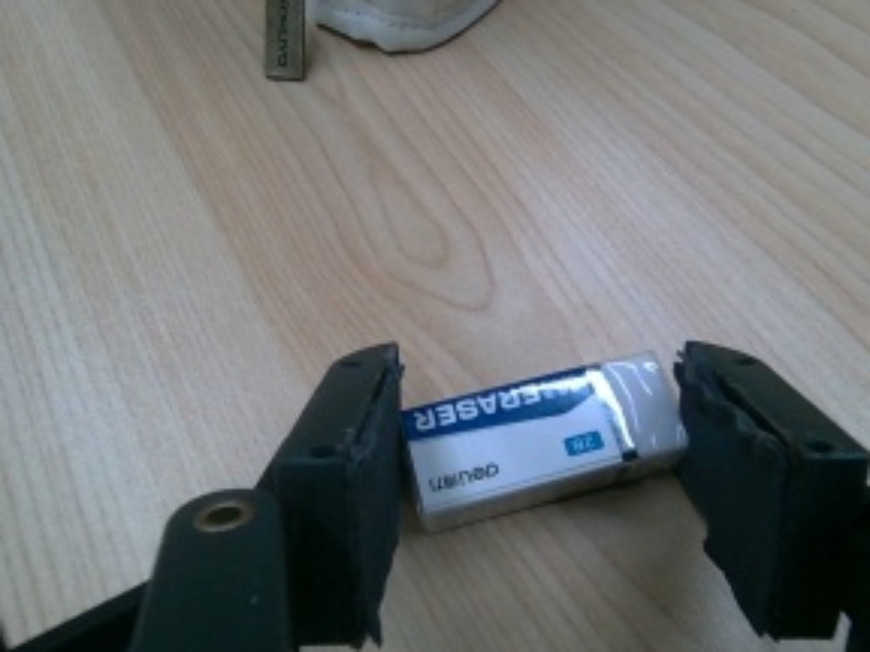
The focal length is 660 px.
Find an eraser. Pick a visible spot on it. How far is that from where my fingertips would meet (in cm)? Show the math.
Where the fingertips would meet: pixel (540, 385), depth: about 11.2 cm
Eraser: pixel (563, 433), depth: about 8.7 cm
Ahead = object depth - fingertip depth = 8.7 - 11.2 = -2.5 cm
Right of the fingertips: about 0.1 cm
Down from the fingertips: about 0.5 cm
Straight-line distance = sqrt(ahead^2 + right^2 + down^2) = sqrt((-2.5)^2 + 0.1^2 + 0.5^2) = 2.6 cm
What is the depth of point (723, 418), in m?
0.079
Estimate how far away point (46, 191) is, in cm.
13.9
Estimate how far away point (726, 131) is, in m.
0.150
